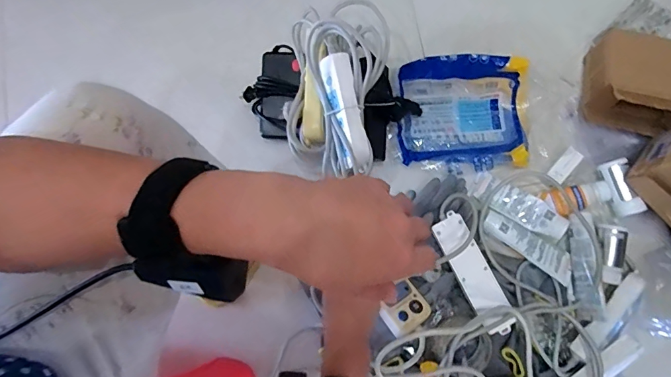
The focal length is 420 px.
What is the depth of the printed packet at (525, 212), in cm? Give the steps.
Edges: (495, 192), (566, 232)
Actual span ≈ 14.1 cm
Span in the image = sqrt((566 - 495)^2 + (232 - 192)^2) = 81 px
Distance from the camera = focal length * actual span / span in the image = 420 * 14.1 / 81 = 73.1 cm
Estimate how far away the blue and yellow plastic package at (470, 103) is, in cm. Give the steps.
Edges: (397, 128), (525, 129)
Actual span ≈ 22.8 cm
Span in the image = sqrt((525 - 397)^2 + (129 - 128)^2) = 128 px
Distance from the camera = focal length * actual span / span in the image = 420 * 22.8 / 128 = 74.8 cm
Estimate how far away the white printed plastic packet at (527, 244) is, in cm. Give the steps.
Edges: (487, 214), (571, 273)
Actual span ≈ 17.2 cm
Span in the image = sqrt((571 - 487)^2 + (273 - 214)^2) = 103 px
Distance from the camera = focal length * actual span / span in the image = 420 * 17.2 / 103 = 70.1 cm
